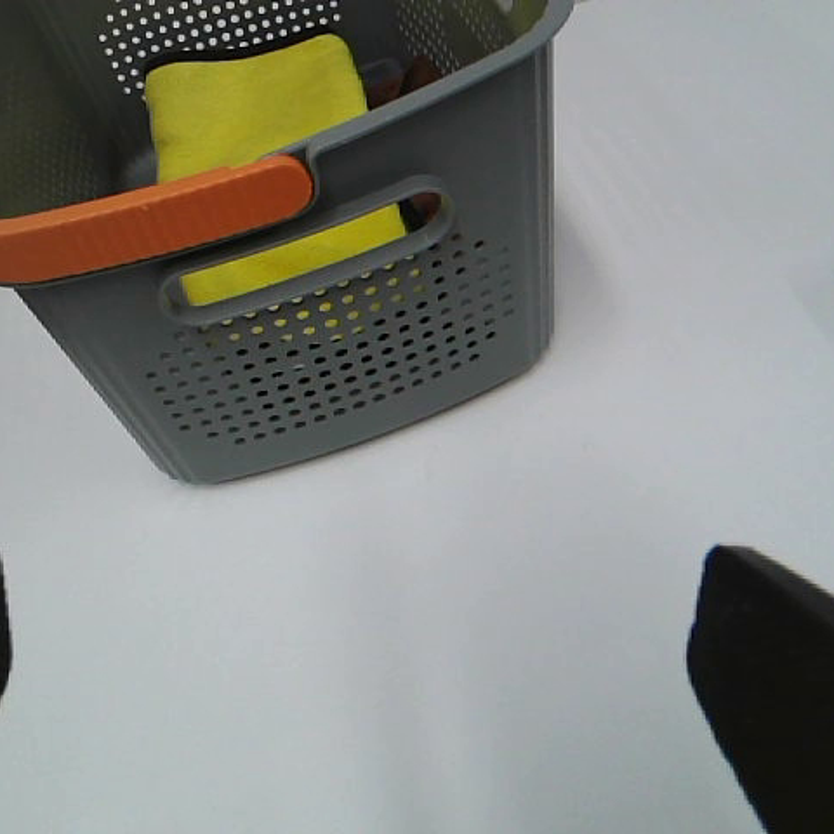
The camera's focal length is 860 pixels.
**Question:** how far is the orange handle at pixel (x=117, y=216) away from the gripper tips
Use m. Round it. Just the number.
**Answer:** 0.20

